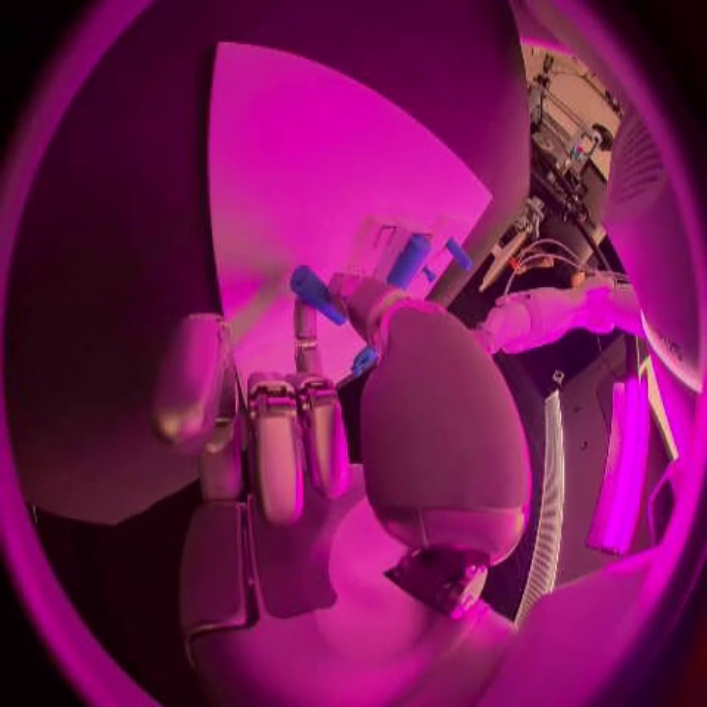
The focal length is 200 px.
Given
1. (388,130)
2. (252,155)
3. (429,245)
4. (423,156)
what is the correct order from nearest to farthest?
(252,155) → (388,130) → (423,156) → (429,245)

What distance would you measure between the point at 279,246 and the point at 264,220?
20 mm

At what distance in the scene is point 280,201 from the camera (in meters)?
0.09

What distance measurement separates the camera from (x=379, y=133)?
0.09 meters

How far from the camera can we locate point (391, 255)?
0.17m

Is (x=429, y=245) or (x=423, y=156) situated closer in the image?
(x=423, y=156)

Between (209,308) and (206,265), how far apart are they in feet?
0.09

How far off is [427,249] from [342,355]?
200 millimetres

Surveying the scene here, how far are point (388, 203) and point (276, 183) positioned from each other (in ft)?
0.31

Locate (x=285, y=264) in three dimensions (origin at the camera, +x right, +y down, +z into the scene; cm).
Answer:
(-4.4, -4.7, 12.6)

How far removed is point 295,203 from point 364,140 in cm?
5.2

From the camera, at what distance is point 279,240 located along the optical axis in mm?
110

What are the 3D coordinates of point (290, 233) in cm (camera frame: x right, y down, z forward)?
(-3.6, -5.9, 11.2)

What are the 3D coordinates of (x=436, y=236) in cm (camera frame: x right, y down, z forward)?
(11.6, -12.2, 23.3)

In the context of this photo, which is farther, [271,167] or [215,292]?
[215,292]

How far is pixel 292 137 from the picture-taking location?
72 mm

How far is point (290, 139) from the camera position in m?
0.07

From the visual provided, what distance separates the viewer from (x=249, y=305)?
0.425ft

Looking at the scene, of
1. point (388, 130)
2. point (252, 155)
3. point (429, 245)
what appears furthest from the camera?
point (429, 245)

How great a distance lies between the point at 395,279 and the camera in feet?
0.61

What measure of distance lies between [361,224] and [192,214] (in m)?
0.12

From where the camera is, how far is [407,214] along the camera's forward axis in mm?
166

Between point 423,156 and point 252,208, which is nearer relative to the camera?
point 252,208
